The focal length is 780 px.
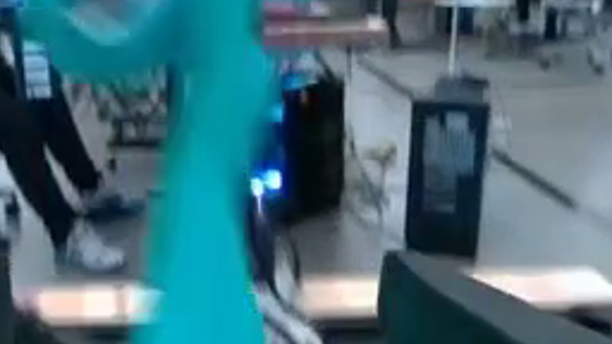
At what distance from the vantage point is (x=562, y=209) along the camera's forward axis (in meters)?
3.187

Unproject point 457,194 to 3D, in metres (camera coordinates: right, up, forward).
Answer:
(0.475, -0.073, 2.714)

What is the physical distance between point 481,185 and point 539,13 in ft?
9.865

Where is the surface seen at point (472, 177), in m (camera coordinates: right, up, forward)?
(0.516, -0.018, 2.694)

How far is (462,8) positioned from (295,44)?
3.476 metres

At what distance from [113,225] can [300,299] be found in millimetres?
2167

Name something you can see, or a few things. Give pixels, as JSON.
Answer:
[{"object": "bandage", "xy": [206, 194]}]

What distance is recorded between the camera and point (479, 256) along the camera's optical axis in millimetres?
2752

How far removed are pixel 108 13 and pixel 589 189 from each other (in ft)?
11.416

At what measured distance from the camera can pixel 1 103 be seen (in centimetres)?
233.4

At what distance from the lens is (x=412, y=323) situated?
10.2 centimetres

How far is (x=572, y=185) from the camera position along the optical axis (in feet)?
11.353

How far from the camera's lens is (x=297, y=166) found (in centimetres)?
307.7

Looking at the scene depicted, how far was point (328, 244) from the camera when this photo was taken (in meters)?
2.804

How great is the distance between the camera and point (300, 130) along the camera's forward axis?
119.89 inches
